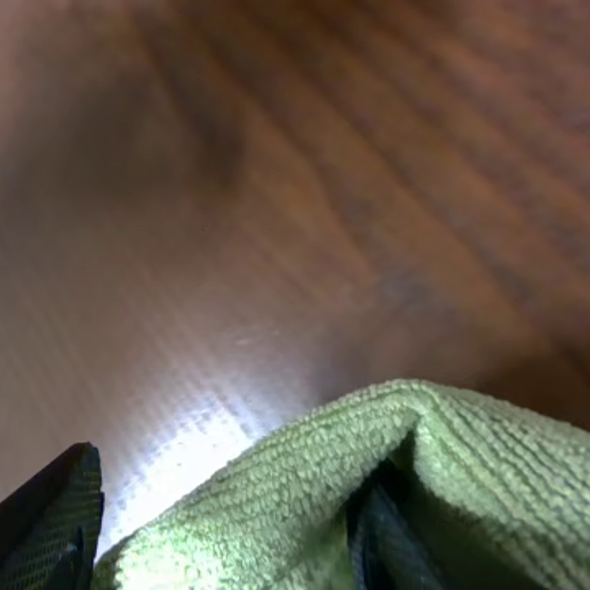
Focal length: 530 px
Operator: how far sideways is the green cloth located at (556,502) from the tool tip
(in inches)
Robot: 1.7 to the right
